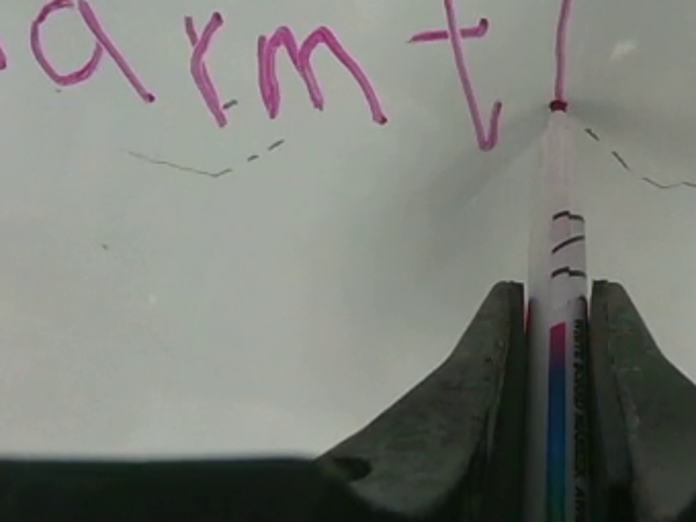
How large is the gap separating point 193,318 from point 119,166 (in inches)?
1.96

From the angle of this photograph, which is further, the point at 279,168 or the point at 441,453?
the point at 279,168

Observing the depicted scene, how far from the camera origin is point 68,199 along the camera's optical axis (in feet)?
0.801

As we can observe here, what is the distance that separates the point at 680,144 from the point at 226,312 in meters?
0.133

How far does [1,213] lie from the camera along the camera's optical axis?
9.98 inches

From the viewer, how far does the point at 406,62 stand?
0.636 ft

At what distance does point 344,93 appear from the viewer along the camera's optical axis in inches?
7.98

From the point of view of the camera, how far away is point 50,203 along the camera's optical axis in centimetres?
24.7

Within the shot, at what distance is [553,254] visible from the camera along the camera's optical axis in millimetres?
143

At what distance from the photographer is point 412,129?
0.204 meters

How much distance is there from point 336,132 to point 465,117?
0.031 m

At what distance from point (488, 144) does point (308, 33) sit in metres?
0.046

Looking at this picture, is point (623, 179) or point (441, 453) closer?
point (441, 453)

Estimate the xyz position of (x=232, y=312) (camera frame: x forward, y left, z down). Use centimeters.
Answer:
(25.7, 3.0, 1.3)

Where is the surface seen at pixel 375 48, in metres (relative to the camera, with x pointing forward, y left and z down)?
(0.193, -0.006, -0.046)

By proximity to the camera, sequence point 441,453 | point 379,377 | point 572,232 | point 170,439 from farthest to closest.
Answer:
1. point 170,439
2. point 379,377
3. point 572,232
4. point 441,453

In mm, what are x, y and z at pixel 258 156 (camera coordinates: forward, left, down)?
(220, 20, -25)

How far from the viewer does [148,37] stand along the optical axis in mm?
208

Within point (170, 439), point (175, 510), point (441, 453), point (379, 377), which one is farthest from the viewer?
point (170, 439)

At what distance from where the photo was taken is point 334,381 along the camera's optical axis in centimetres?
26.5

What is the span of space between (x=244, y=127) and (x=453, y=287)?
66 mm

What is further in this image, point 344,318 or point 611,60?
point 344,318

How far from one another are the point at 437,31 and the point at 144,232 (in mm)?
99
